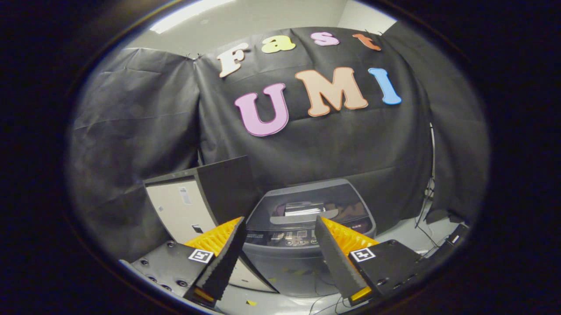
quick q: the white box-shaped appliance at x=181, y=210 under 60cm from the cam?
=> yes
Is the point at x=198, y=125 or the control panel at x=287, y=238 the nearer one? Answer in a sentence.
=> The control panel at x=287, y=238 is nearer.
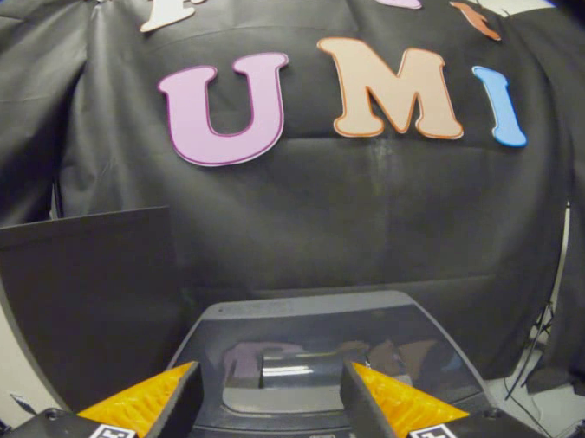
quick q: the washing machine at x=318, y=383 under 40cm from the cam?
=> yes
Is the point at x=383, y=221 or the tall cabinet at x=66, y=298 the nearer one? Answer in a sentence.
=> The tall cabinet at x=66, y=298 is nearer.
